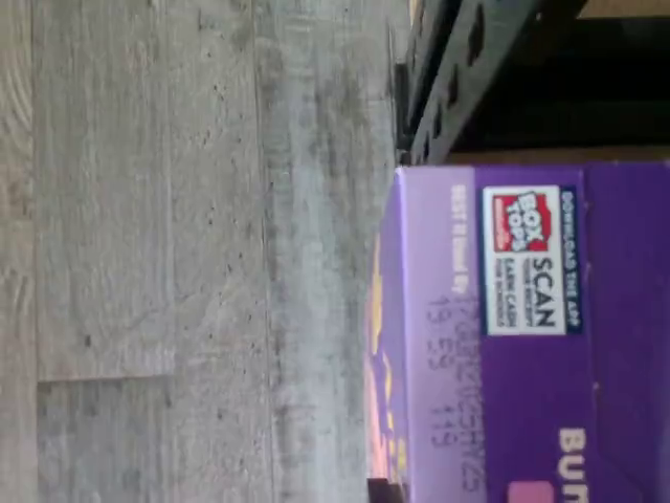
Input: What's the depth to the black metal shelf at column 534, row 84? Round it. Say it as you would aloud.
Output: twenty-six centimetres
